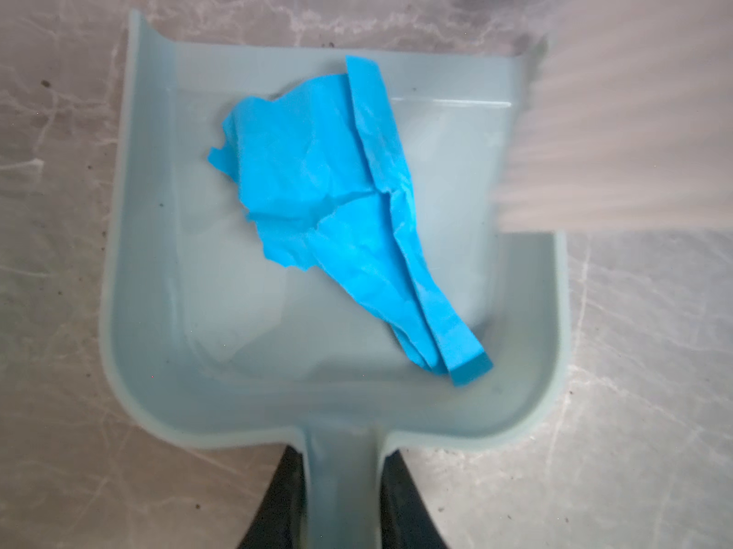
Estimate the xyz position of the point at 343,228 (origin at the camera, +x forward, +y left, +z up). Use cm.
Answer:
(8.9, 0.7, 1.3)

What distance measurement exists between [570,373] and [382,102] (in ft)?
0.347

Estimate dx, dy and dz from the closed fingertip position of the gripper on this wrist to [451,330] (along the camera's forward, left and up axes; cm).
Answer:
(0.5, -3.5, 3.3)

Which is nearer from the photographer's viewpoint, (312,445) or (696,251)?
(312,445)

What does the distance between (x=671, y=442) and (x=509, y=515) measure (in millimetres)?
60

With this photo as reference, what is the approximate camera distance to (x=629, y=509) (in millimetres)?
116

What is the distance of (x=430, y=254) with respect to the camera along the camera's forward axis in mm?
105

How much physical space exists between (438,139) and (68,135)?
126 mm

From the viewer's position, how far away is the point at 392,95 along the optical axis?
0.104 meters

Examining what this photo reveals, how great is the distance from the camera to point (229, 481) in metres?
0.104

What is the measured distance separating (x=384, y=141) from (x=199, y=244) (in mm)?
67

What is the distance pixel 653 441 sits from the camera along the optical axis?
4.56 inches

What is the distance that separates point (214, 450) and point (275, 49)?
131 mm

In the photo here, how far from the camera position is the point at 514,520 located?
0.370 ft

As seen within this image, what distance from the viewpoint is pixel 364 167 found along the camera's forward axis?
0.303 ft

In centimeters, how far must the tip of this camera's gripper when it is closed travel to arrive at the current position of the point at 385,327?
3.7

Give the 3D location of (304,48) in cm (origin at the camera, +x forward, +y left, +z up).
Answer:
(10.2, 2.1, 7.2)

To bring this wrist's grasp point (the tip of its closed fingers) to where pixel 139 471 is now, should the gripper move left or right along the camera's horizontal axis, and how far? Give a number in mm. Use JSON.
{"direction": "left", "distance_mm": 70}

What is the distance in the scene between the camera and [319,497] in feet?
0.249

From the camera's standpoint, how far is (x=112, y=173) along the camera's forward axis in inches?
3.87

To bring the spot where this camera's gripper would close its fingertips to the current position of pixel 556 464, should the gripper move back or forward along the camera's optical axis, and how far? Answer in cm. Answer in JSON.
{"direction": "forward", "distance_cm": 1.9}

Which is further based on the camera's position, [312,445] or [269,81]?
[269,81]

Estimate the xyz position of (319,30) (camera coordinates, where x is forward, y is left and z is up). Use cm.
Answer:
(10.3, 1.7, 7.8)

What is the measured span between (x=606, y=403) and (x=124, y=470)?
0.168 m

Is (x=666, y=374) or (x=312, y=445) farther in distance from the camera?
(x=666, y=374)
